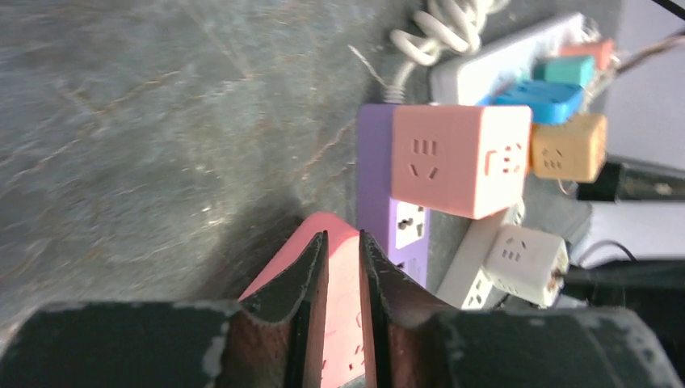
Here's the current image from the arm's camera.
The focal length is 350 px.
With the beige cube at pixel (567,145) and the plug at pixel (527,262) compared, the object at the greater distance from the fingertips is the beige cube.
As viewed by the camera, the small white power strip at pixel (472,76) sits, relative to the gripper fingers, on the right.
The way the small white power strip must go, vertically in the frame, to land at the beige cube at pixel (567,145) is down.
